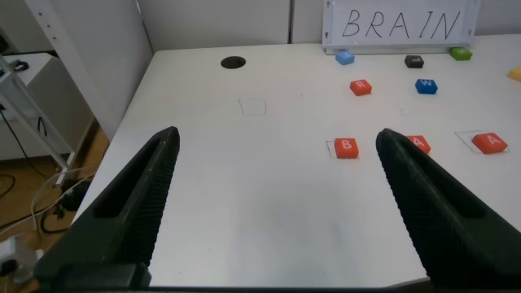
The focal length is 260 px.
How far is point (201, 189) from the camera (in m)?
0.37
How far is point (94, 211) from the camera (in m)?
0.08
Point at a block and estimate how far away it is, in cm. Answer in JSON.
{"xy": [489, 142], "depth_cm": 39.5}
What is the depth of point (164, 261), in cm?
30.2
